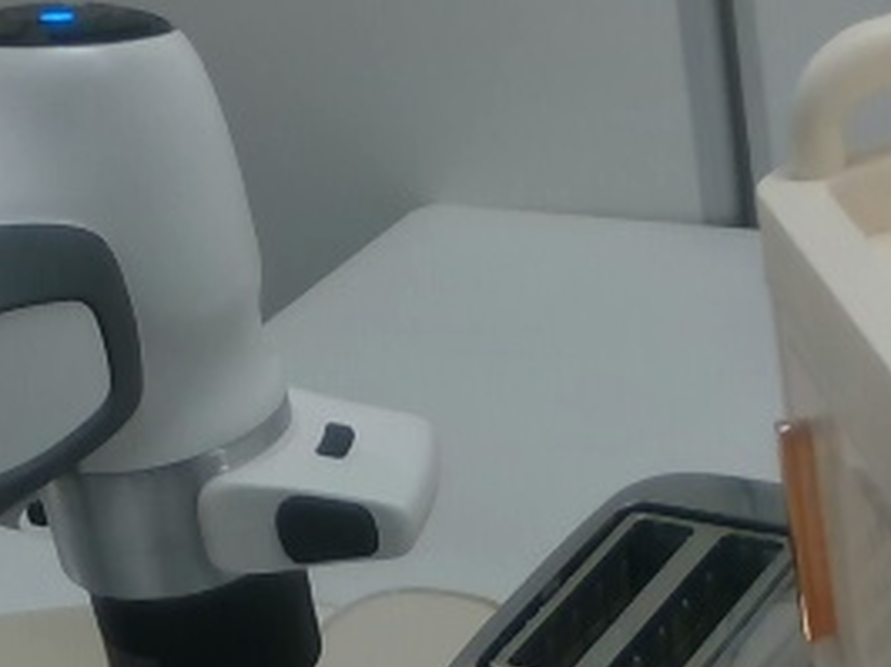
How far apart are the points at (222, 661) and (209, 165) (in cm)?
16.5
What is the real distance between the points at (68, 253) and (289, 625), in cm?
16.4
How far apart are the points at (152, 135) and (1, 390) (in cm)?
8.9
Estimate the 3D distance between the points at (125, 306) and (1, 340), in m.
0.05
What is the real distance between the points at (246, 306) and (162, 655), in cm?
12.1
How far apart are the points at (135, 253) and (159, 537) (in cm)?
9.5
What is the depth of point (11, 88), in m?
0.57
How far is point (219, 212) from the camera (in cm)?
61.2
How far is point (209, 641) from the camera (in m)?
0.67
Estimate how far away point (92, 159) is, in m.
0.58
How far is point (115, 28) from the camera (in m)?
0.58
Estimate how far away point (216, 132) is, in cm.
61.0
